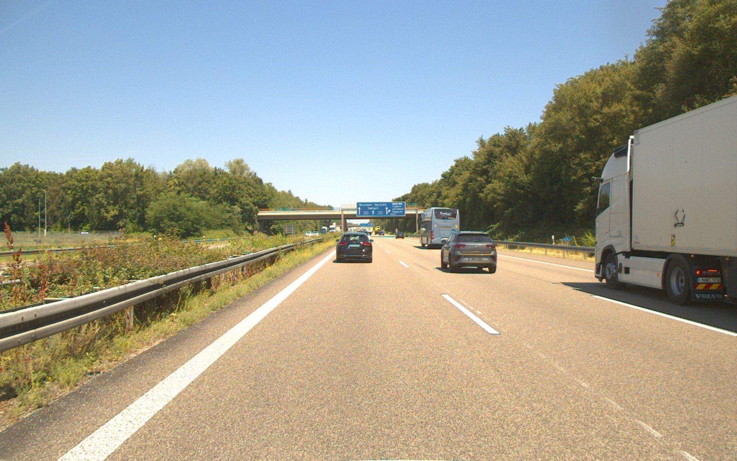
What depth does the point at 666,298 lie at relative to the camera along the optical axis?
49.0 feet

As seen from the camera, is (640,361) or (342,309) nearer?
(640,361)

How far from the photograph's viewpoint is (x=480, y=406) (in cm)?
550

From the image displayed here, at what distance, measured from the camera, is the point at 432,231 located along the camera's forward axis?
54.0 m

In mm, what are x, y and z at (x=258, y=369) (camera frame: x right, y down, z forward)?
(-1218, 1474, 7045)

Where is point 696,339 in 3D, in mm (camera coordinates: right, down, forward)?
(4801, 1525, 9194)

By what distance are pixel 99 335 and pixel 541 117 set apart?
63.1 m

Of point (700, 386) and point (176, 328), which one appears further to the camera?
point (176, 328)

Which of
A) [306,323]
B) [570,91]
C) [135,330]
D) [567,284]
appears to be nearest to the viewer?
[135,330]

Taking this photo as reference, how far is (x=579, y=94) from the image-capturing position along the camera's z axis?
5331 cm

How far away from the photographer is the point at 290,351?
317 inches

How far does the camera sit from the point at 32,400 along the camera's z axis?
18.0ft

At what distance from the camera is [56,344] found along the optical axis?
6.80 m

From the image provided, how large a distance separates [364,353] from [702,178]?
348 inches

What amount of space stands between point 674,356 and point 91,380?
6818 mm

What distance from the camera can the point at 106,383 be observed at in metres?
6.31

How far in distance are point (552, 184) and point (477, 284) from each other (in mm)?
42628

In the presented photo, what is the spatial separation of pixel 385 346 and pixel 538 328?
3.06 meters

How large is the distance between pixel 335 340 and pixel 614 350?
12.3 feet

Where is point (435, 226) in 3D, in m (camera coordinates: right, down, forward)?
(5.75, -0.28, 54.18)

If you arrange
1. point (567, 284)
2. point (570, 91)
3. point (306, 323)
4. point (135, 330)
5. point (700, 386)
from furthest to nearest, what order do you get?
point (570, 91) → point (567, 284) → point (306, 323) → point (135, 330) → point (700, 386)

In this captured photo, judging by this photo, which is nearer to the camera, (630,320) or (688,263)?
(630,320)

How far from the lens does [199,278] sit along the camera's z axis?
12844 mm
